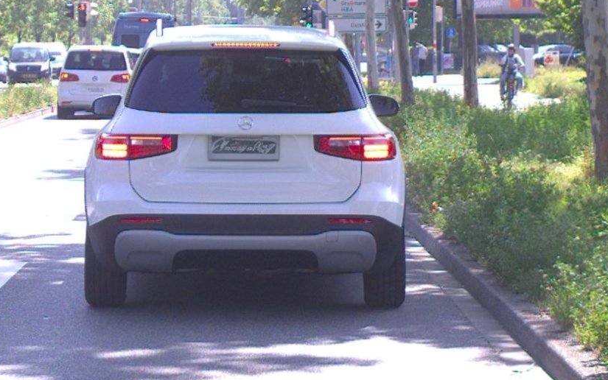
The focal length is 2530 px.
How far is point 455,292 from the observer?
619 inches

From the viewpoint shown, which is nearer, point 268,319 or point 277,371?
point 277,371

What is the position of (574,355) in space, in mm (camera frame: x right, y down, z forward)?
(1237, 750, 11632)

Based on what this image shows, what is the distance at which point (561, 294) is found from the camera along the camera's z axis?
538 inches

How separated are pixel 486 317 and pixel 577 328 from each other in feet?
6.51

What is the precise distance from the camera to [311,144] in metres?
13.6

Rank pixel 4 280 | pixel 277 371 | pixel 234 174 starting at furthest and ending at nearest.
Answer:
pixel 4 280 → pixel 234 174 → pixel 277 371

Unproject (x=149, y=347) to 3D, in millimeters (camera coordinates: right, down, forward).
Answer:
(-779, 793, 12776)

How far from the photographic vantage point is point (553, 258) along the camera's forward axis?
14.4m

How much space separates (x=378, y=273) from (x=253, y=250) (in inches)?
28.0

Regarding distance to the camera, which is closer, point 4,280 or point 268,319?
point 268,319

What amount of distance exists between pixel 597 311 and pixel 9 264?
6.59 m

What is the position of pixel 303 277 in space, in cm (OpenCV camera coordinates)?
(0, 47, 1357)

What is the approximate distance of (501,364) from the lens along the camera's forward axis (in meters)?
12.2

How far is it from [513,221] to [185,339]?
172 inches

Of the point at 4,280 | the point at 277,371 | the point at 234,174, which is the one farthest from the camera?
the point at 4,280

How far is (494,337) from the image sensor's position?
43.9ft

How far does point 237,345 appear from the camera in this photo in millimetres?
12912

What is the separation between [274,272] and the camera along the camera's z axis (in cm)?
1353

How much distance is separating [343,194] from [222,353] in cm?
145

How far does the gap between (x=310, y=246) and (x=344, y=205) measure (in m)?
0.31

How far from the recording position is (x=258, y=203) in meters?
13.5

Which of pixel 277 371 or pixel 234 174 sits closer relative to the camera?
pixel 277 371
